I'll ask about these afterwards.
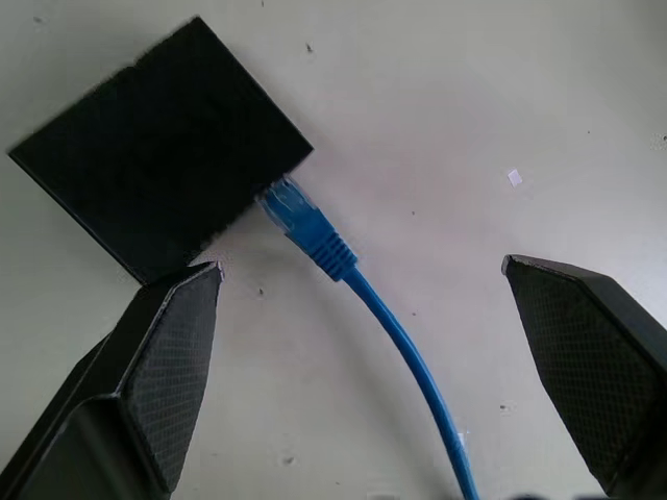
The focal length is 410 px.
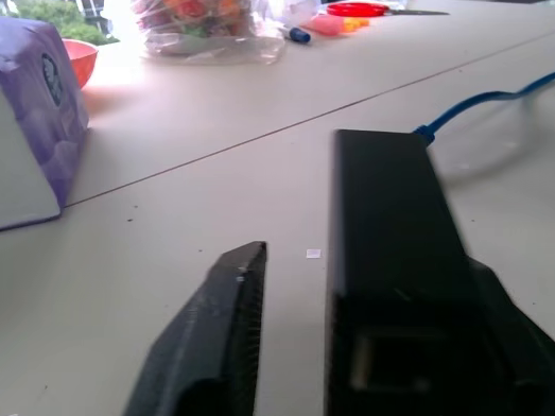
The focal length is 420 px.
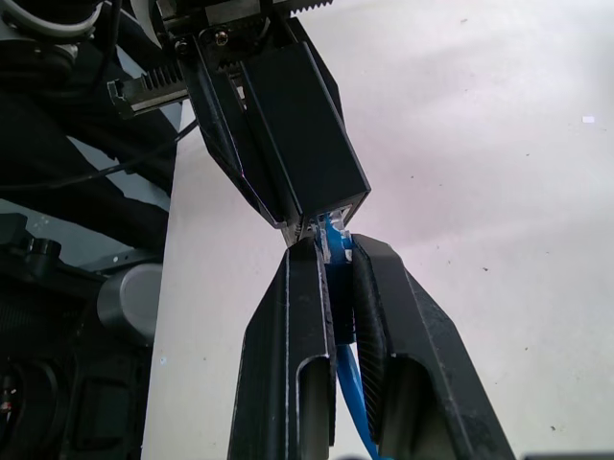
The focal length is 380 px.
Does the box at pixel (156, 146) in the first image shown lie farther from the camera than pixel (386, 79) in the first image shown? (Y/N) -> N
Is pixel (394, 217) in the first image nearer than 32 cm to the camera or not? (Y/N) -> Y
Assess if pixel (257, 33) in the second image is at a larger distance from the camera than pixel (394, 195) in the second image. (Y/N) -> Y
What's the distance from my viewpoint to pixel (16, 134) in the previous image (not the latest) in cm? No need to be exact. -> 17 cm
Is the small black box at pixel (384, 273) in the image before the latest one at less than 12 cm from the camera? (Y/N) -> Y
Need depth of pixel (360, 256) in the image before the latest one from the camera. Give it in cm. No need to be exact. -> 7 cm
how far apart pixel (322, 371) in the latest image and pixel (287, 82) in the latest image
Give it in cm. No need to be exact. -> 8 cm
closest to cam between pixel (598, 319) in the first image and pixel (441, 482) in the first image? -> pixel (598, 319) in the first image
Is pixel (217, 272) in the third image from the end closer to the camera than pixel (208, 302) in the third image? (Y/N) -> Y
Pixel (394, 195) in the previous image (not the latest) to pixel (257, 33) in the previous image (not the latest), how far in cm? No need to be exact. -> 42 cm
